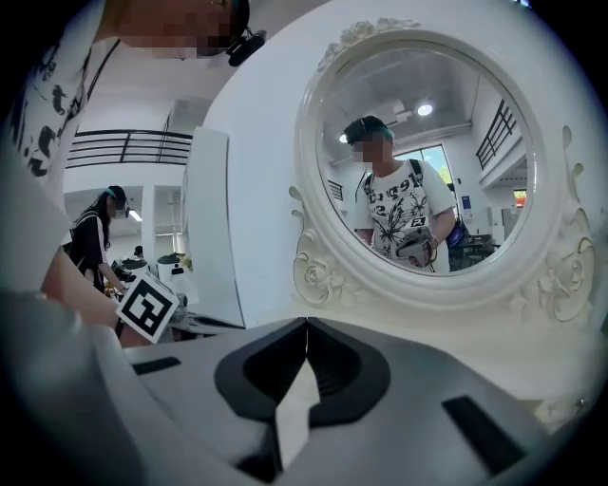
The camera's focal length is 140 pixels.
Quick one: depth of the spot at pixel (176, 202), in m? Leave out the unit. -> 2.760
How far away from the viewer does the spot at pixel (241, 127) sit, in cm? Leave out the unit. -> 69.0
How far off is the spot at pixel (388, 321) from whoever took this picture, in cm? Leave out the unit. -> 23.5
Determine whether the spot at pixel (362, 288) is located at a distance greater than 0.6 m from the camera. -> no
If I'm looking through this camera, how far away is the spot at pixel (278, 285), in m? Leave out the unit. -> 0.548
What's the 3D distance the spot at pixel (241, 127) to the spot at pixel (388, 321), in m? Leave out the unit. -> 1.119
